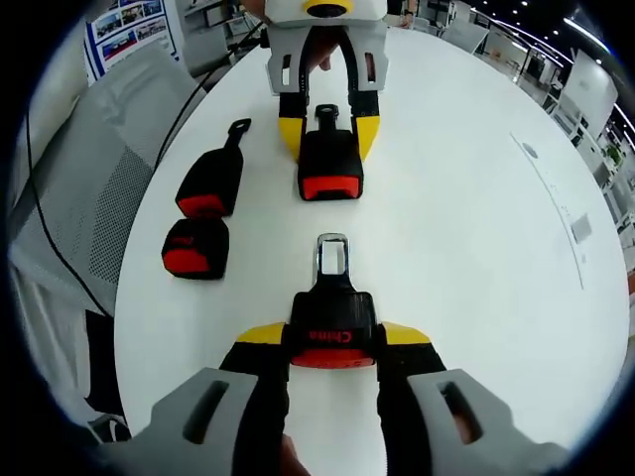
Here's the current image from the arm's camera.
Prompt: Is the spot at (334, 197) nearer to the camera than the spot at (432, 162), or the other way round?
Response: spot at (334, 197)

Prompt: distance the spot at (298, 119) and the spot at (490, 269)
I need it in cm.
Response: 21.4

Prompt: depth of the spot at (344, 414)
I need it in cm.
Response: 10.2

